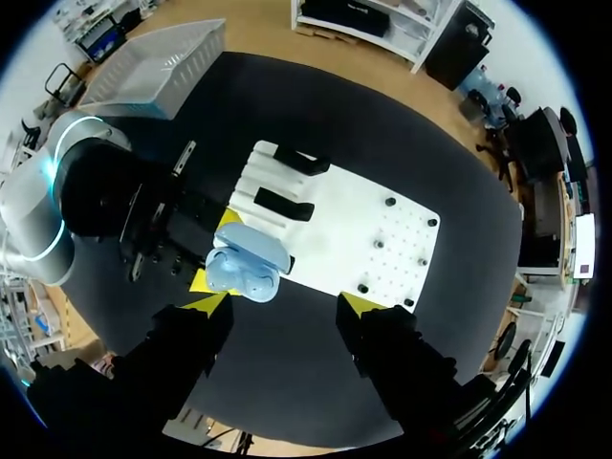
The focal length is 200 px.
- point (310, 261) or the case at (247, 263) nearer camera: The case at (247, 263).
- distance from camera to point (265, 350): 9 inches.
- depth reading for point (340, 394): 9 inches.
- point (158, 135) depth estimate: 11 inches.
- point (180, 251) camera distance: 5 inches.
